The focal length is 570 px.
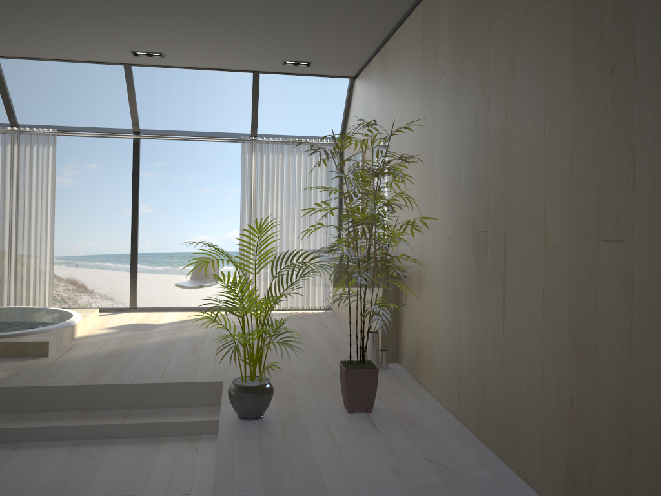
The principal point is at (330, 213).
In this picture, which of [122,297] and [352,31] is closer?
[352,31]

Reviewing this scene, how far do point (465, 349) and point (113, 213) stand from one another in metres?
14.7

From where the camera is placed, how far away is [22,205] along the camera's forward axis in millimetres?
6486

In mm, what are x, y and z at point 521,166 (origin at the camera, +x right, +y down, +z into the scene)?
(873, -216, 2605)

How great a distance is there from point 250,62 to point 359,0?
2.03m

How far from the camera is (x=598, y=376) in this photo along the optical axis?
79.6 inches

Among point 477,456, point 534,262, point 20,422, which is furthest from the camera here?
point 20,422

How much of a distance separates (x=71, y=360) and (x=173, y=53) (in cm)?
303

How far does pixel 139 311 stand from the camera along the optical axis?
6.73 meters

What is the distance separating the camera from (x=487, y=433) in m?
2.91

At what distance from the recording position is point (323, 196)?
6.98 metres

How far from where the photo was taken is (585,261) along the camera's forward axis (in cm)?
211

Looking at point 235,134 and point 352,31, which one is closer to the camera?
point 352,31

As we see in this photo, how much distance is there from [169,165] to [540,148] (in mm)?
15374

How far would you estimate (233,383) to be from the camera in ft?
10.5

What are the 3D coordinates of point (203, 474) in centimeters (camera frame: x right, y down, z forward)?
(-69, 142, 311)

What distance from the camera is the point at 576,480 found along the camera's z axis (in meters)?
2.14

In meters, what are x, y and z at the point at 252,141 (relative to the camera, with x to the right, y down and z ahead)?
(-0.94, -0.86, 6.84)

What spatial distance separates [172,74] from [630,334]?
16517 mm

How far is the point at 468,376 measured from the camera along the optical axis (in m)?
3.15

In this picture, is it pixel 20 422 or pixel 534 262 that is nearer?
pixel 534 262

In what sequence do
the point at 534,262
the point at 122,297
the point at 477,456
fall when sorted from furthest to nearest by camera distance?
1. the point at 122,297
2. the point at 477,456
3. the point at 534,262

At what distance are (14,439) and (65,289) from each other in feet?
43.4
